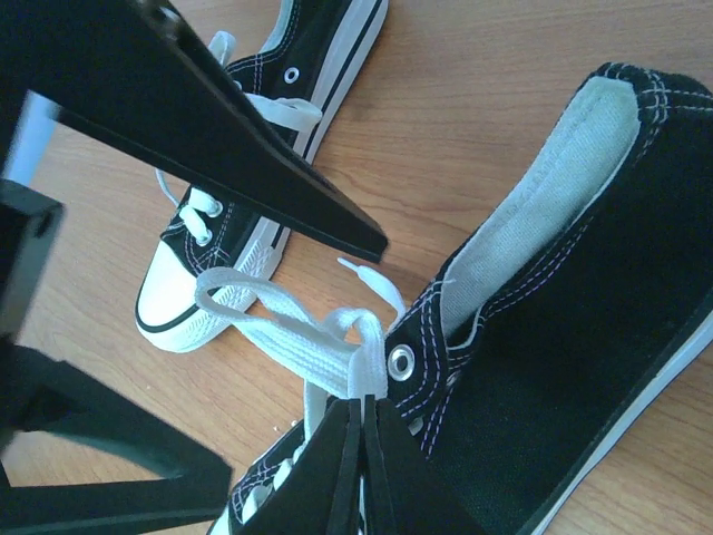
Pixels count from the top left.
With y measured downward from the top of the image, whose center has the lower y number, the white sole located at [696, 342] or the shoe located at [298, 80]? The shoe.
To narrow the gap between the white sole and the metal eyelet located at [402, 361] by nudging only the metal eyelet, which side of the metal eyelet do you touch, right or left, in the camera's view? Left.
Which side of the image, left or right, is nearer to the white sole? Right.
Suppose a radar at the camera lens pinged once. Would the echo off the white sole arrive before the echo off the shoe? Yes.
